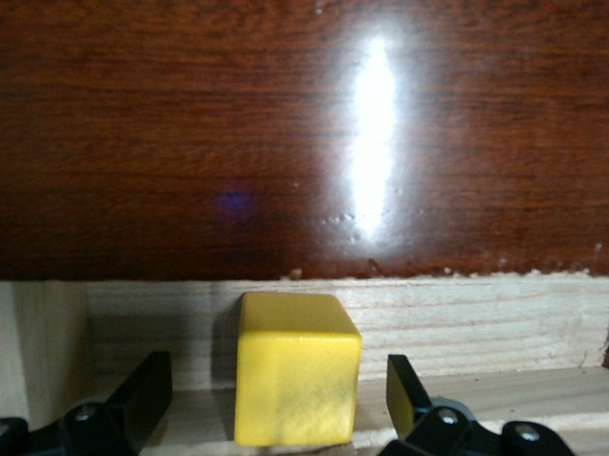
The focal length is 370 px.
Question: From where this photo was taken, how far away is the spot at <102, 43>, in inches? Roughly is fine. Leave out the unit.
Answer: 3

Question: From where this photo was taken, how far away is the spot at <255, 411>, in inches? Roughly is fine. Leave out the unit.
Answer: 6

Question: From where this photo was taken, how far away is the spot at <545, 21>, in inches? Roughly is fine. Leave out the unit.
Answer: 4

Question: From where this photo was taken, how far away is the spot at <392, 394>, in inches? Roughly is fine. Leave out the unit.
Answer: 5

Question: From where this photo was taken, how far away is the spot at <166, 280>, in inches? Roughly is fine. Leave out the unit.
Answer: 4

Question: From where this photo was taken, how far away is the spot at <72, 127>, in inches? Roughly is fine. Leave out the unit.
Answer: 3

